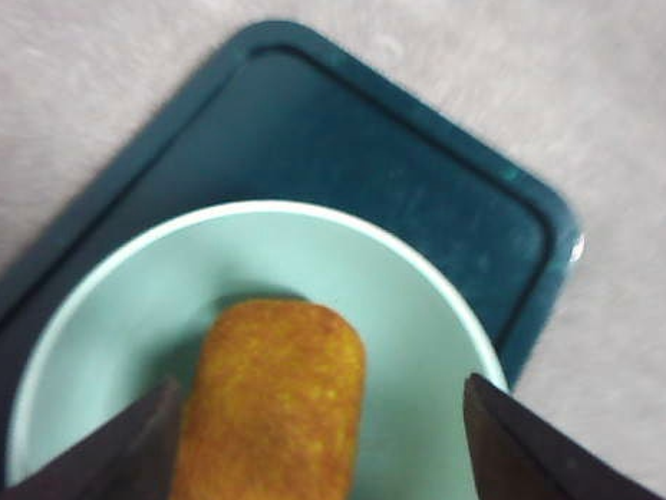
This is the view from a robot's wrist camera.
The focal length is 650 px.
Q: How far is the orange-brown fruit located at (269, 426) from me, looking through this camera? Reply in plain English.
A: Along the camera's viewing axis, the orange-brown fruit located at (269, 426) is 6.7 inches out.
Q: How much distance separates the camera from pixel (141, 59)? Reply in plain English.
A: The camera's distance to pixel (141, 59) comes out to 10.1 inches.
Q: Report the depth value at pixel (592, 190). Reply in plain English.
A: Measured from the camera, pixel (592, 190) is 10.8 inches away.
